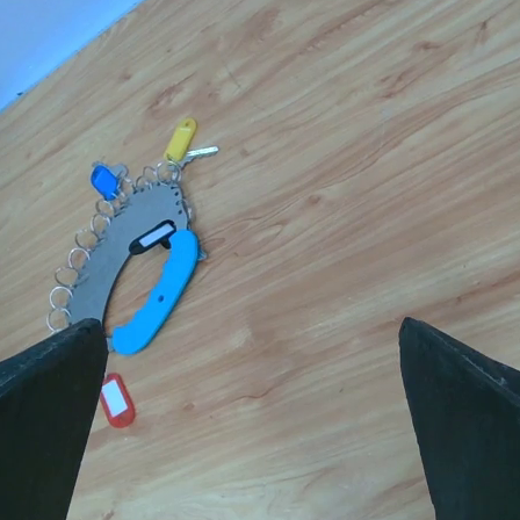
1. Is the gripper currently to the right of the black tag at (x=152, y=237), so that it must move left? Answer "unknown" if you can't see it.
yep
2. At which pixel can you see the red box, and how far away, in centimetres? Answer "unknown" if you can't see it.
unknown
